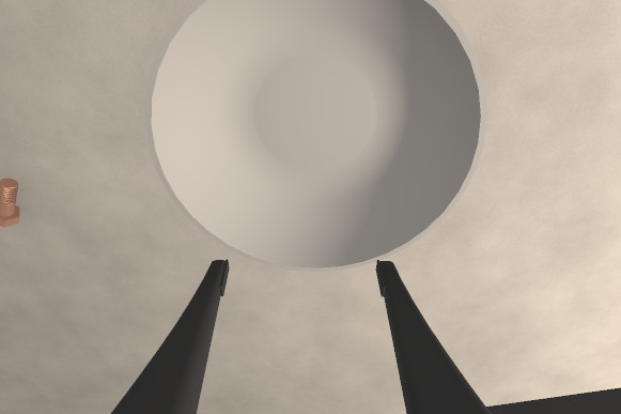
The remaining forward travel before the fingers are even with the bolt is 9 centimetres.
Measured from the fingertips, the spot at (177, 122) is 10 centimetres away.
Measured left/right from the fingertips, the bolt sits 18 centimetres left.
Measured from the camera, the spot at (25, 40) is 22 centimetres away.
